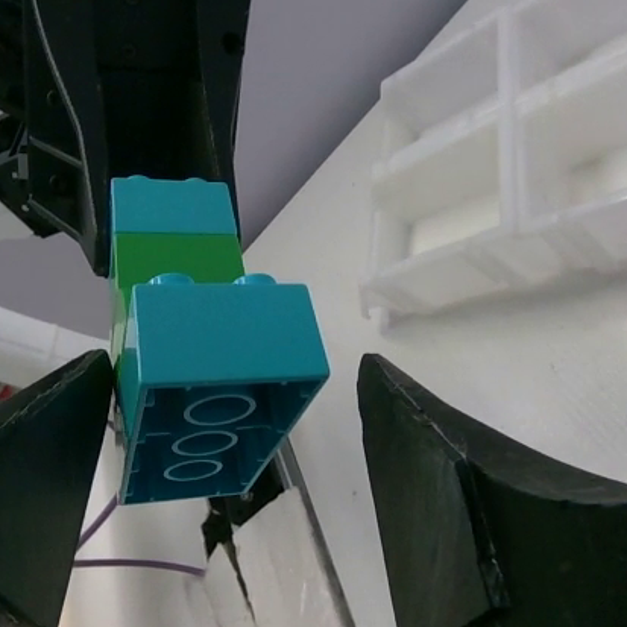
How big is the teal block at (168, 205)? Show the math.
Physical size ≈ 3.1 cm
Edge pixels: (111, 205), (231, 206)
Apparent size = √((231 − 111)² + (206 − 205)²) = 120 px
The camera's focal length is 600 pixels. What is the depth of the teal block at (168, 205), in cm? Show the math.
Distance = focal length × physical size / apparent size = 600 × 3.1 / 120 = 15.5 cm
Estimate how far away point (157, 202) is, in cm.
15.4
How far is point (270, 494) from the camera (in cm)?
57.9
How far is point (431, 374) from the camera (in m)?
0.505
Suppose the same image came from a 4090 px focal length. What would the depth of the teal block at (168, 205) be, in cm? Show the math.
Distance = focal length × physical size / apparent size = 4090 × 3.1 / 120 = 105.7 cm
